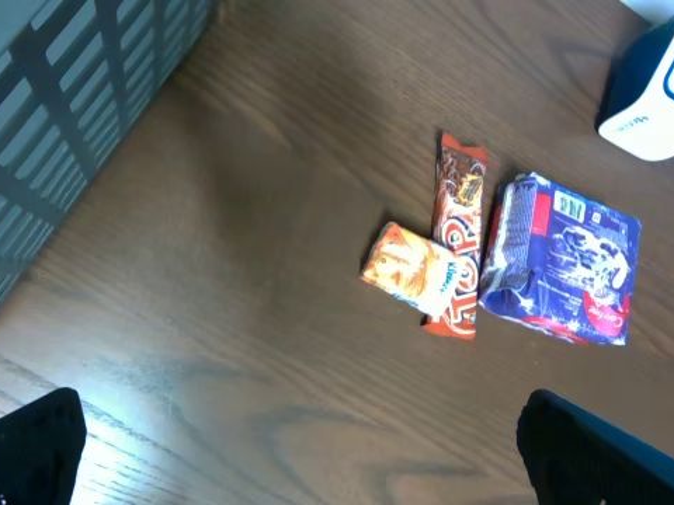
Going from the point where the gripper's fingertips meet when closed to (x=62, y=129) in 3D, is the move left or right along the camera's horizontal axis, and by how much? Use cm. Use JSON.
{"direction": "left", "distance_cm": 12.3}

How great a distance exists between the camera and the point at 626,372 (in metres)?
0.485

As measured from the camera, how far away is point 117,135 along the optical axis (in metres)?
0.308

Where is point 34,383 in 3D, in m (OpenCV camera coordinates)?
(-0.215, 0.093, 0.304)

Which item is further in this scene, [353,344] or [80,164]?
[353,344]

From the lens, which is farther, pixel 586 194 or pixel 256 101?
pixel 586 194

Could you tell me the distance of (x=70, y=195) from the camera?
0.288 m

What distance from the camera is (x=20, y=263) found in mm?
275

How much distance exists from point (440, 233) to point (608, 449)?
13.59 inches

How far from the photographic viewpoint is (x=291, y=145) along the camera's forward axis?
0.387 meters

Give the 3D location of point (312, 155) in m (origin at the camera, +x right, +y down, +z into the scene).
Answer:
(-0.022, -0.084, 0.393)

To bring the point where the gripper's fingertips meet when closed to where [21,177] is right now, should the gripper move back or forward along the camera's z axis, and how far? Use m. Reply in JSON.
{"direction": "forward", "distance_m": 0.100}

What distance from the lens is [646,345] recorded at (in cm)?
49.7

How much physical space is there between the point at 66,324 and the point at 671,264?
0.597 metres

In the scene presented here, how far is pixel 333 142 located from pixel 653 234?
1.216 feet

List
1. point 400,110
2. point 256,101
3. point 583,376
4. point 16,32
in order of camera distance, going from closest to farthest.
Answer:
point 16,32 < point 256,101 < point 400,110 < point 583,376

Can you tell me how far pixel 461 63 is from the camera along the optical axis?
17.90 inches

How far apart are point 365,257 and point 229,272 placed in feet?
0.388

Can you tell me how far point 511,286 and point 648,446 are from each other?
331 millimetres

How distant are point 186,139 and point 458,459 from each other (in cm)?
36.1

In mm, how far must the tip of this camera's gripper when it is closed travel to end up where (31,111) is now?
158

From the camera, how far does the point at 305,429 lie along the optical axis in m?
0.368

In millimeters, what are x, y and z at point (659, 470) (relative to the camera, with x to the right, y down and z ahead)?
(44, 30, 65)

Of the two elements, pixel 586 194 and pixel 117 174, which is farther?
pixel 586 194

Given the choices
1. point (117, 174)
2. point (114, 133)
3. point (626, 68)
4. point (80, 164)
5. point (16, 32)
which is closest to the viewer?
point (16, 32)

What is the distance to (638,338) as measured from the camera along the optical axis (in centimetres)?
49.5

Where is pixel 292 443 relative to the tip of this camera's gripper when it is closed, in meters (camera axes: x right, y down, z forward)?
(-0.027, 0.120, 0.268)
